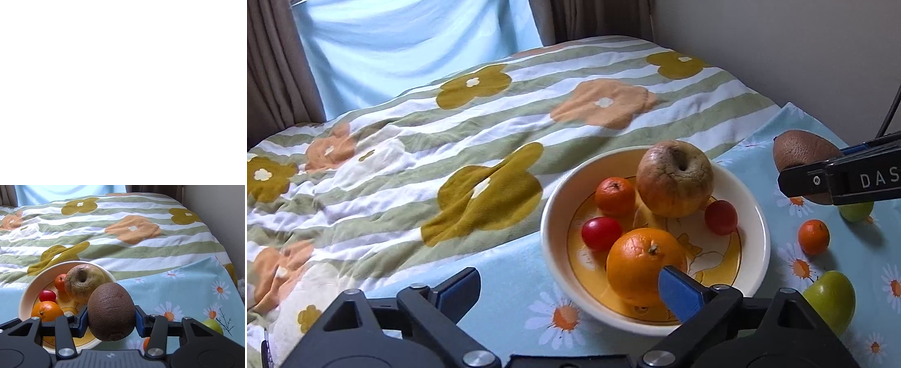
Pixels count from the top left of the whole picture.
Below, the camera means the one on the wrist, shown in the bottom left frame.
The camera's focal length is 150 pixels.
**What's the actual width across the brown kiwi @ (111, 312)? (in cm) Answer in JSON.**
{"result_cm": 3.9}

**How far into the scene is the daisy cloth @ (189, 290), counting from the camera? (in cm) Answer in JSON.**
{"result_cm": 29.3}

